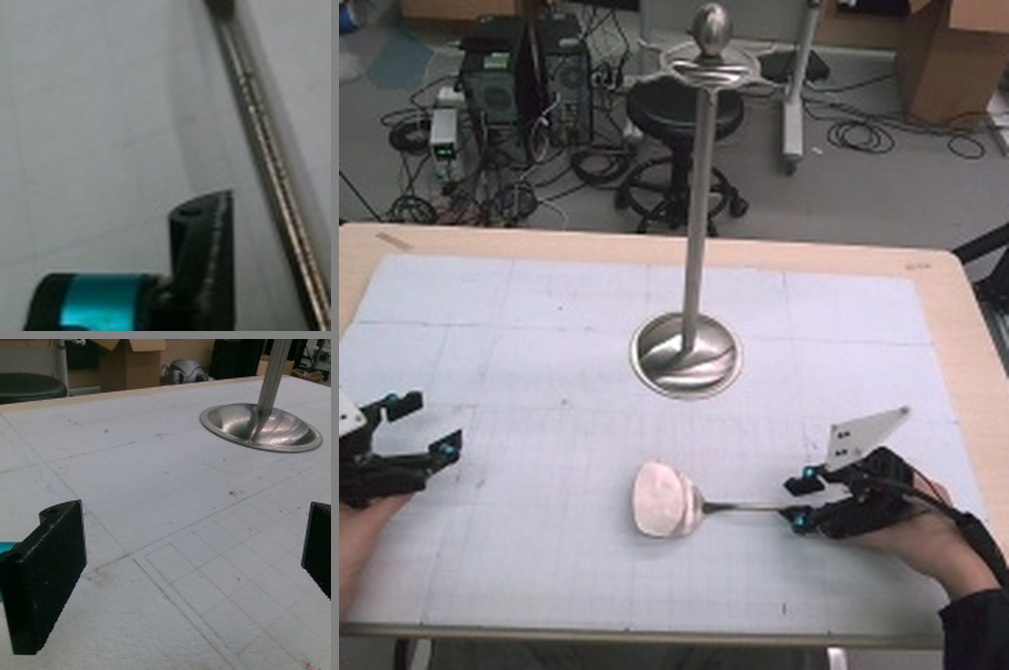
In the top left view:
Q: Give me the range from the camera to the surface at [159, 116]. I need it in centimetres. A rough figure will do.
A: around 14 cm
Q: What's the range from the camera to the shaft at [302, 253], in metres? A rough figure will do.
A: around 0.12 m
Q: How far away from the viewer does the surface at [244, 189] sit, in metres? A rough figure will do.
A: around 0.13 m
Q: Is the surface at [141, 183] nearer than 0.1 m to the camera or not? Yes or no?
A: no
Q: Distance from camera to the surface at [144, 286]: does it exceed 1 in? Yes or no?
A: yes
